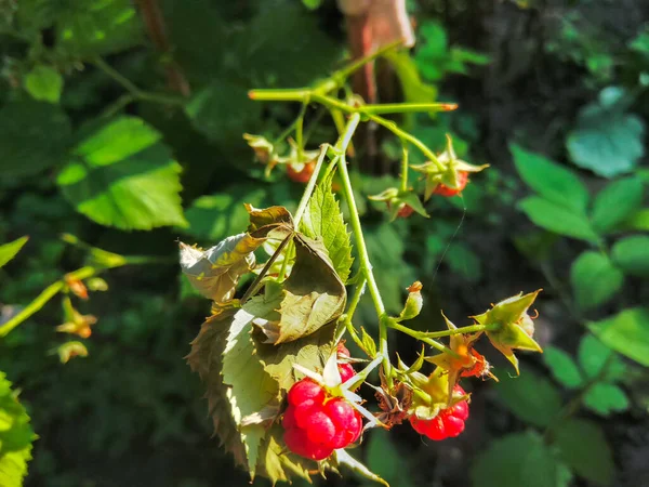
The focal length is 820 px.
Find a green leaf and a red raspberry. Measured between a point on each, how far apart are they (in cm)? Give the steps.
Green leaf: at (247, 383), depth ≈ 18.8 cm
Red raspberry: at (318, 421), depth ≈ 17.6 cm
Difference in the image plane ≈ 1.8 cm
Depth difference = 18.8 − 17.6 = 1.2 cm
Distance = √(difference in the image plane² + depth difference²) = √(1.8² + 1.2²) = 2.2 cm
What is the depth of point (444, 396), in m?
0.191
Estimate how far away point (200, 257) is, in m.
0.199
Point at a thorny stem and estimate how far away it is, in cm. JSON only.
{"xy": [365, 250], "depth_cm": 20.5}
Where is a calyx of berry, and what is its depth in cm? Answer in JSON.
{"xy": [462, 358], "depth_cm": 19.1}
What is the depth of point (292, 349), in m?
0.188
